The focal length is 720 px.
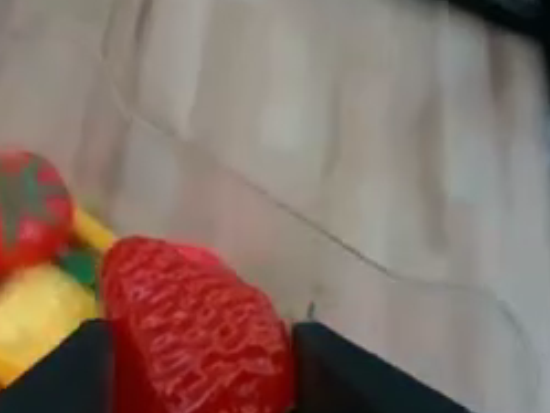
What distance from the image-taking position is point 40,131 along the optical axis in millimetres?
361

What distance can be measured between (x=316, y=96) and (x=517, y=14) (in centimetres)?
21.9

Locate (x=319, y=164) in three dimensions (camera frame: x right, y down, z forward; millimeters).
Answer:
(25, -25, 452)

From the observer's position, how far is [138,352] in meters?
0.097

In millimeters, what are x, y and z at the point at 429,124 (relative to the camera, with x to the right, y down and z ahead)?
(102, -55, 519)

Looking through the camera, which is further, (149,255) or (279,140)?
(279,140)

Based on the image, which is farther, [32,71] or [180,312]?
[32,71]

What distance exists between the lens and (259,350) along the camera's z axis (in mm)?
99

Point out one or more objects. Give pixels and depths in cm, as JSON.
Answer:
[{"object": "tomato", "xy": [7, 208], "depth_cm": 28.0}, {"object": "red toy strawberry", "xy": [193, 365], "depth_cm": 9.6}]

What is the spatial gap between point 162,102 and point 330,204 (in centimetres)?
11.8

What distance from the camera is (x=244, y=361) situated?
9.8cm

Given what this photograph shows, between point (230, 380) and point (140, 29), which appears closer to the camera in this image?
point (230, 380)

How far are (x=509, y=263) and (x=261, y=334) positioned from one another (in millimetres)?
424

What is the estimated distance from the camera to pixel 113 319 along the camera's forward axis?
102mm

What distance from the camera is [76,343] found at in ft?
0.304

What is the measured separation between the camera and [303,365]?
3.85 inches

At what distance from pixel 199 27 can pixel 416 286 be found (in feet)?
0.675

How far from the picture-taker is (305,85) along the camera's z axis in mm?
475
